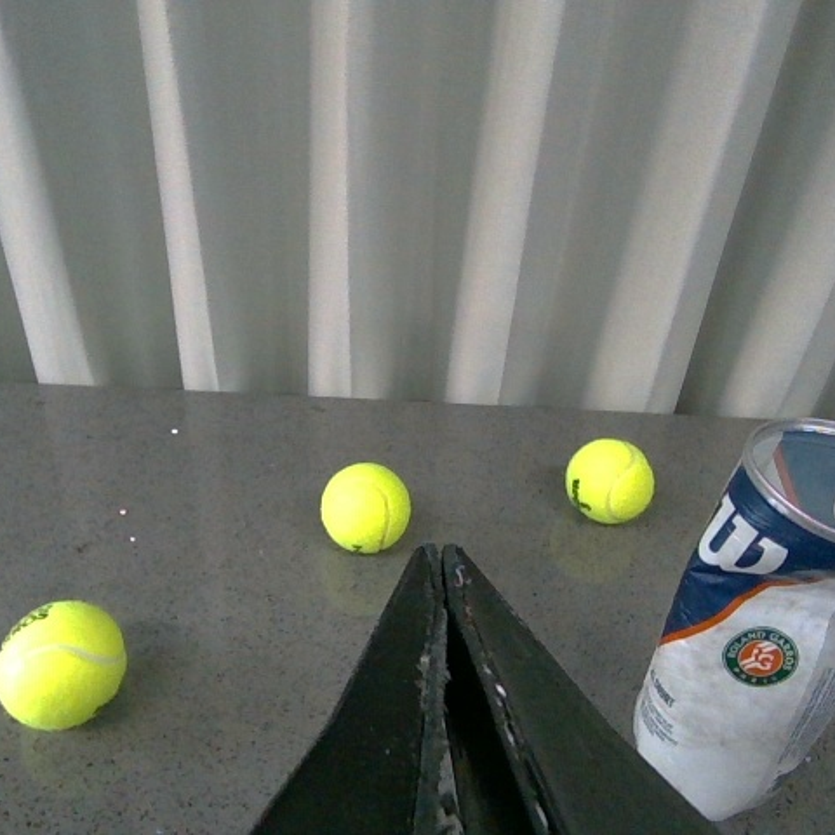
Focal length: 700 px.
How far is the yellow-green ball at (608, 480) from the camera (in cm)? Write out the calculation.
Actual size ≈ 6.6 cm
Opposite edges: (566, 480), (653, 480)
Size in the image = 653 - 566 = 87 px
Distance from the camera = focal length * actual size / size in the image = 700 * 6.6 / 87 = 53.1 cm
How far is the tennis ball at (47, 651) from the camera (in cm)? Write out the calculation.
Actual size ≈ 6.3 cm
Opposite edges: (18, 623), (101, 705)
Size in the image = sqrt((101 - 18)^2 + (705 - 623)^2) = 117 px
Distance from the camera = focal length * actual size / size in the image = 700 * 6.3 / 117 = 37.7 cm
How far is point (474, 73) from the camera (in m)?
0.581
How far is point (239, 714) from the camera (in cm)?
40.0
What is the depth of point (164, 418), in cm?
68.7
